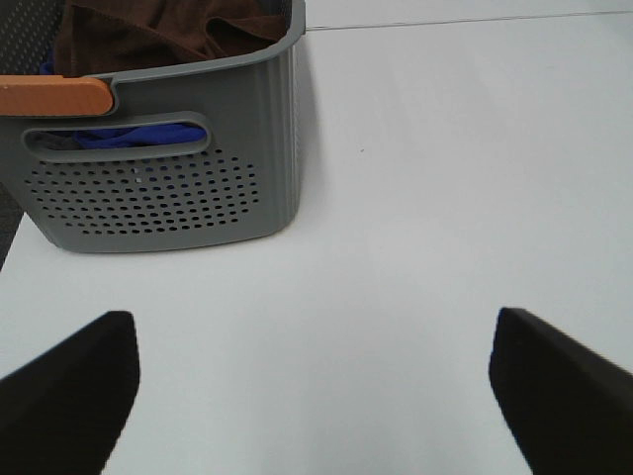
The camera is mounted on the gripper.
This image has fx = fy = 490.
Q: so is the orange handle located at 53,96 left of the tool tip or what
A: Yes
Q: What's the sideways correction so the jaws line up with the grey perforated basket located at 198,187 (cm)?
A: That's 8.5 centimetres left.
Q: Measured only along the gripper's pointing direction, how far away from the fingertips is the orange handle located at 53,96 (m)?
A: Still 0.195 metres.
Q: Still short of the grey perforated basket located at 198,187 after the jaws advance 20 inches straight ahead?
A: No
